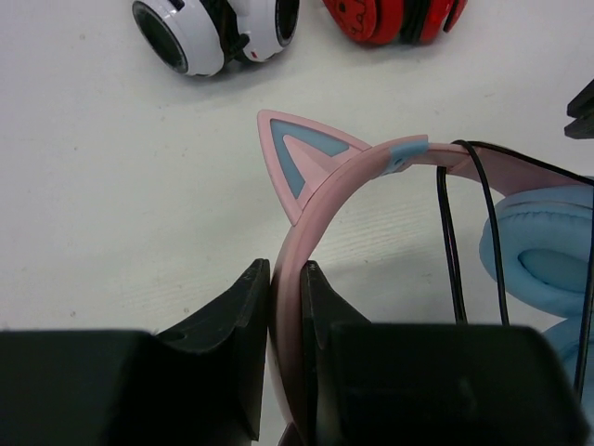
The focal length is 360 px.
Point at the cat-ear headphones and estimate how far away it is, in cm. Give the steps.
Location: (374, 22)
Opposite edges: (337, 22), (455, 22)
Apparent size = 455 - 337 = 118 px
Real size ~ 11.2 cm
Depth = focal length * real size / apparent size = 360 * 11.2 / 118 = 34.2 cm
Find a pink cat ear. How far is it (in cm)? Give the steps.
Location: (303, 150)
Opposite edges: (258, 114), (325, 179)
Apparent size = sqrt((325 - 258)**2 + (179 - 114)**2) = 93 px
Real size ~ 4.3 cm
Depth = focal length * real size / apparent size = 360 * 4.3 / 93 = 16.6 cm
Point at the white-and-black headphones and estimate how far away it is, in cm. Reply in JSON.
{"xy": [197, 36], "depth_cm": 29.3}
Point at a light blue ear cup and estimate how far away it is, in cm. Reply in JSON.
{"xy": [545, 223], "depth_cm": 17.2}
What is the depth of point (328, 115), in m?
0.36
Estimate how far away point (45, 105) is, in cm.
34.8
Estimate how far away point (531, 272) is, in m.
0.19
